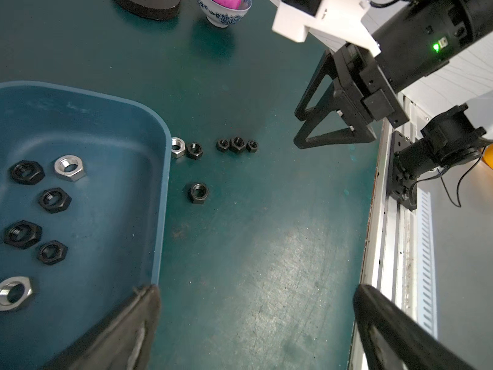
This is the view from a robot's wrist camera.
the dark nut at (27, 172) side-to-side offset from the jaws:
left by 23.1 cm
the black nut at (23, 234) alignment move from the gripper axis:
left by 21.2 cm, then down by 3.8 cm
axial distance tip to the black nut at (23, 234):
8.4 cm
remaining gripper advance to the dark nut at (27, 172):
12.6 cm
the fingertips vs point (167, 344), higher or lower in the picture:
higher
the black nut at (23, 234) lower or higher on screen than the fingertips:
higher
